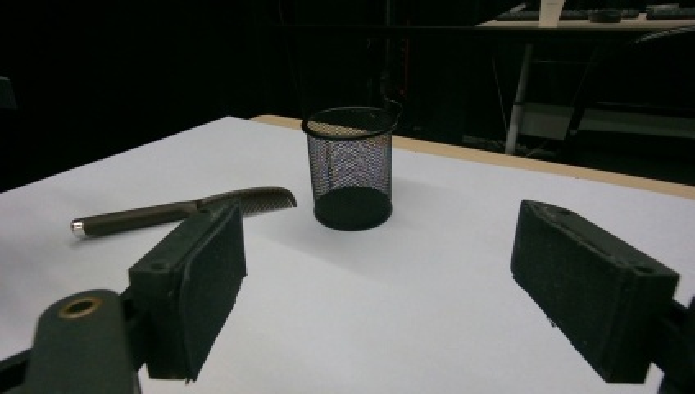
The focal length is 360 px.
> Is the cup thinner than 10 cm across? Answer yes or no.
Yes
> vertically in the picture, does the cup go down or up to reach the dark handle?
down
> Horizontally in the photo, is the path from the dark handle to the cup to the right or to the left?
right
